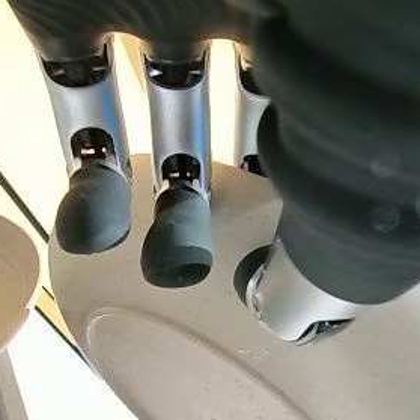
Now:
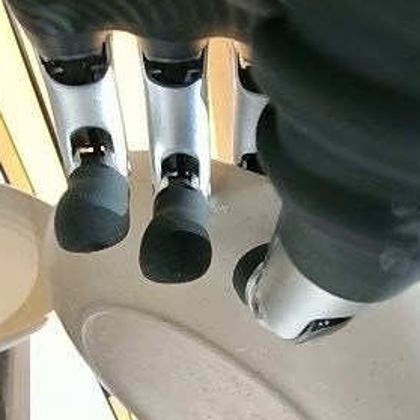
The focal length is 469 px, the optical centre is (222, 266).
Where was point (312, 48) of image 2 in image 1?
on the gripper
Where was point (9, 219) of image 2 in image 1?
out of view
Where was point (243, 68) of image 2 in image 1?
on the gripper
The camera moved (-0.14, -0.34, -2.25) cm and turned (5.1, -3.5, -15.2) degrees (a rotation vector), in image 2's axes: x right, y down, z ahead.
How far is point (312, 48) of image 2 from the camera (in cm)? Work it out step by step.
In image 1: it moves with the camera, so can't triangulate
Estimated depth ≈ 5.6 cm
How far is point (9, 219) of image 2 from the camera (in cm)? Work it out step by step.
In image 1: out of view, so can't triangulate
Estimated depth ≈ 35.7 cm
